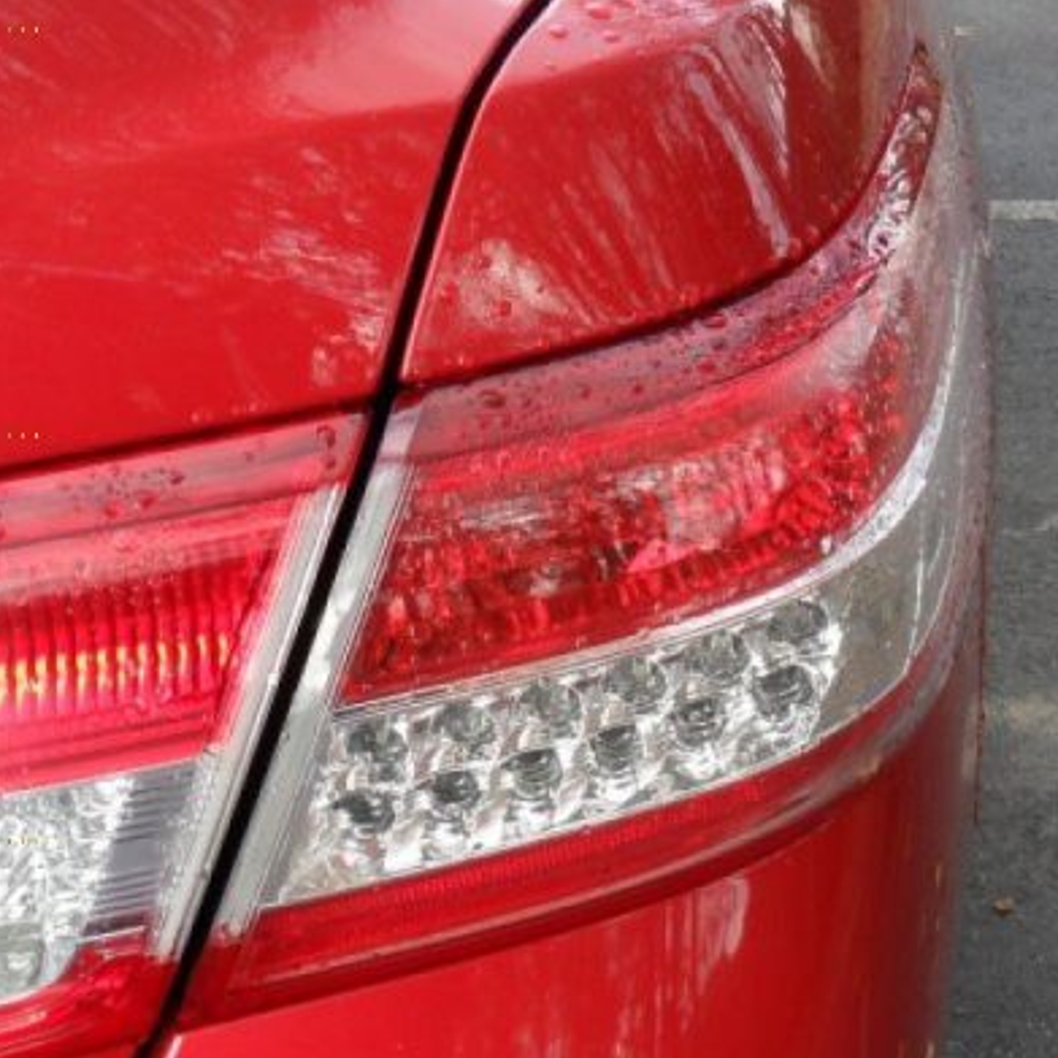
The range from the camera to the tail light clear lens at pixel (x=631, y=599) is 43.3 inches.
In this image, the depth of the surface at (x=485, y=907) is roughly 43.4 inches.
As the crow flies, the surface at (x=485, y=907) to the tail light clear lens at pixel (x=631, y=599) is 4.7 inches.
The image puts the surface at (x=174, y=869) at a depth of 42.9 inches.
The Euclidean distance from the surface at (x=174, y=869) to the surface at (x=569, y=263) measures 9.8 inches.
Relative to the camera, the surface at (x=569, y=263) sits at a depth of 42.5 inches.
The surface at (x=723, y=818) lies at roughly 44.2 inches from the camera.
